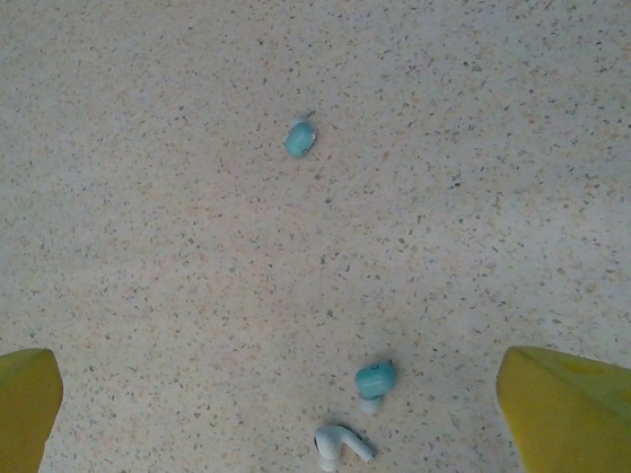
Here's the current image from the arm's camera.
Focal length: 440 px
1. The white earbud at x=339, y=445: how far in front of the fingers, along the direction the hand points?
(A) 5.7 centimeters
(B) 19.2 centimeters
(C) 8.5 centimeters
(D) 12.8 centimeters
(C)
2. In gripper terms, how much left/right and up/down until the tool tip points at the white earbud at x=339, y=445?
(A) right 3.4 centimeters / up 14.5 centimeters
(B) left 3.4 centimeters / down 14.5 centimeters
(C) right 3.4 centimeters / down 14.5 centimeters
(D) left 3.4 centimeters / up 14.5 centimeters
(C)
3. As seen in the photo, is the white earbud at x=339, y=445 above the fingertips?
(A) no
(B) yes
(A)
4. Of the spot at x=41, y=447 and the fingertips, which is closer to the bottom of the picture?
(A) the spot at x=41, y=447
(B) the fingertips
(A)
